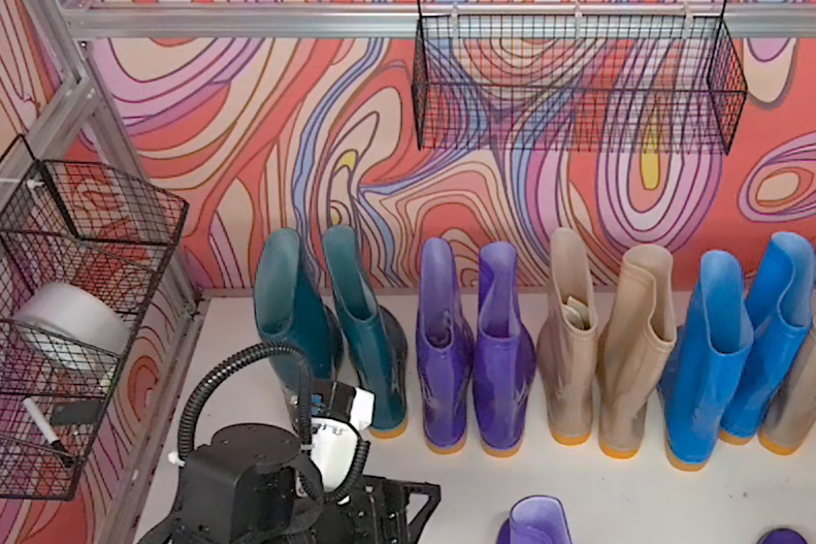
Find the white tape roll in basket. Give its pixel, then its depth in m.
(63, 309), 0.756 m
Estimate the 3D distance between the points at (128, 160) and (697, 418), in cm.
83.8
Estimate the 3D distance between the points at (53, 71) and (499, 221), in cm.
60.8
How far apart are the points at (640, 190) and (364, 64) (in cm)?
43.2
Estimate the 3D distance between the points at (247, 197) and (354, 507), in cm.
71.4
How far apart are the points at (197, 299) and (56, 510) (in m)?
0.429
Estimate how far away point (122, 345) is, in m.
0.729
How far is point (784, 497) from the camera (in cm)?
99.8
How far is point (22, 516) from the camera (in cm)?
85.9
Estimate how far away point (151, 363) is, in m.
1.168
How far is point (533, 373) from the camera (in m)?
1.114
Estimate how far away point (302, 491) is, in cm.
60.9
